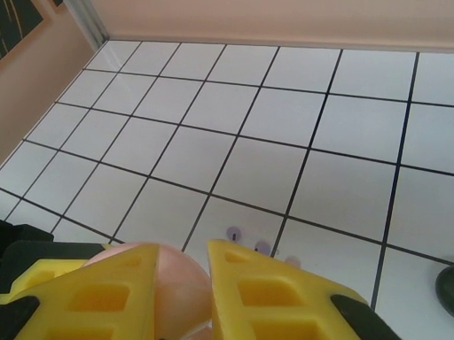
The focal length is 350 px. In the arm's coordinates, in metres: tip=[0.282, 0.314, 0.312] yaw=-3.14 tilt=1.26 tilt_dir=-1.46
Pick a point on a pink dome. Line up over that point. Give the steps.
Pink dome: at (180, 282)
Where the gripper would land: (185, 263)
Error right in the image ≈ -0.002 m
Error up in the image ≈ -0.004 m
Image right, in the arm's axes = (cos(yaw), sin(yaw)) = (cos(-3.14), sin(-3.14)) = (-1.000, -0.002)
Image up, in the arm's axes = (-sin(yaw), cos(yaw)) = (0.002, -1.000)
Move = error right * image right + error up * image up = -0.002 * (-1.000, -0.002) + (-0.004) * (0.002, -1.000) = (0.002, 0.004) m
New position = tip + move = (0.282, 0.314) + (0.002, 0.004) = (0.284, 0.318) m
Distance to move = sqrt(0.002^2 + 0.004^2) = 0.004 m
Already lined up (within 0.02 m)? 0.004 < 0.02, so yes
